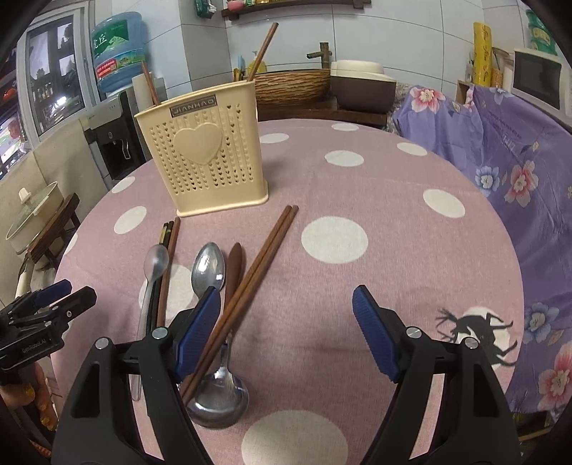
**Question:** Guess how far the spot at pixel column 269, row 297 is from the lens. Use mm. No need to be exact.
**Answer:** about 186mm

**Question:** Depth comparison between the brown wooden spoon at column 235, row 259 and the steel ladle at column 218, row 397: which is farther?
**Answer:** the brown wooden spoon

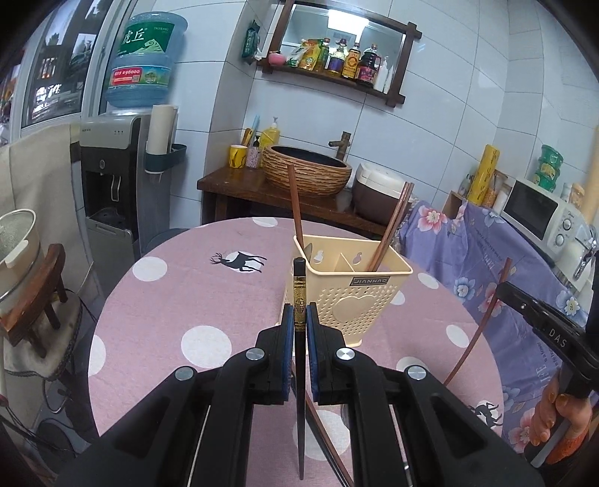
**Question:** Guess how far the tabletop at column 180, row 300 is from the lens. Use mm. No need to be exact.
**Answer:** about 323mm

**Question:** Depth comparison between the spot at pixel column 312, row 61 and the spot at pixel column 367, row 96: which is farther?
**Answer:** the spot at pixel column 367, row 96

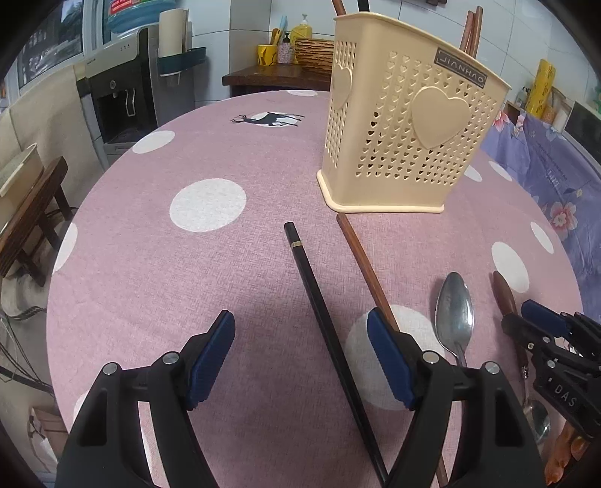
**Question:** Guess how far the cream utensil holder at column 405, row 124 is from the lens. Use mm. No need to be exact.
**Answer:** about 126mm

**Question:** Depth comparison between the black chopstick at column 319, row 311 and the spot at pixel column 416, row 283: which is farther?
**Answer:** the spot at pixel column 416, row 283

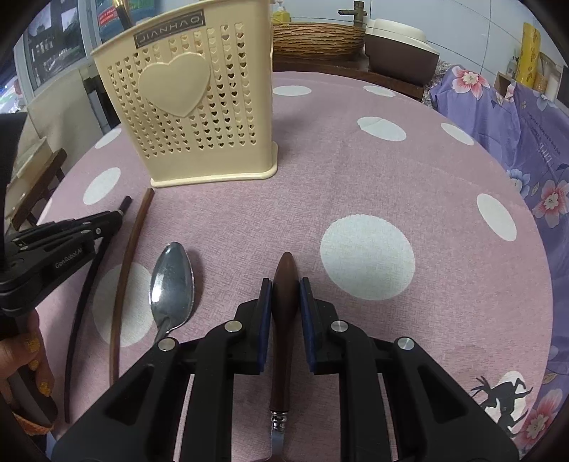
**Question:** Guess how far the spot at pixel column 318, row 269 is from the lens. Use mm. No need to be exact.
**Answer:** about 138mm

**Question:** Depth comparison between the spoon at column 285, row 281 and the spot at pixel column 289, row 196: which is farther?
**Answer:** the spot at pixel column 289, row 196

